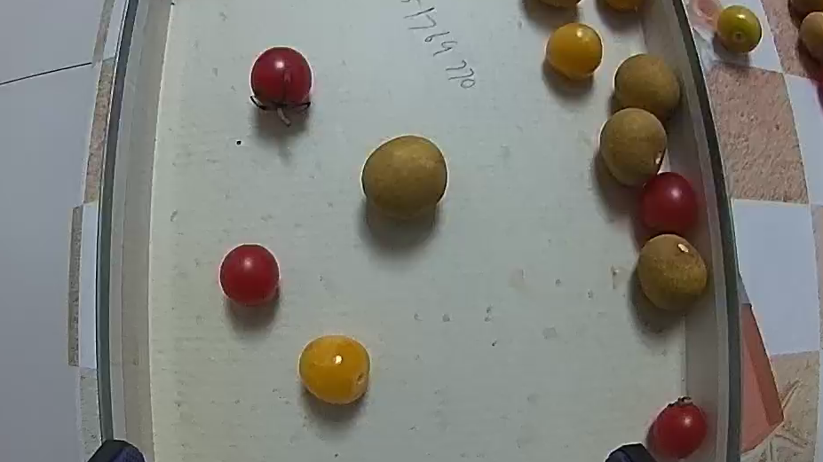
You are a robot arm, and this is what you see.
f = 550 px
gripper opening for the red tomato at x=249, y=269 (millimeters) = 20
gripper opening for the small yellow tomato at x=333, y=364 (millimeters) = 22
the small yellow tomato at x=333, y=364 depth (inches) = 6.6
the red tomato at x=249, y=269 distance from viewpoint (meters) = 0.172
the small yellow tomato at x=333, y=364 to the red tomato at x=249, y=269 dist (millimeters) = 40
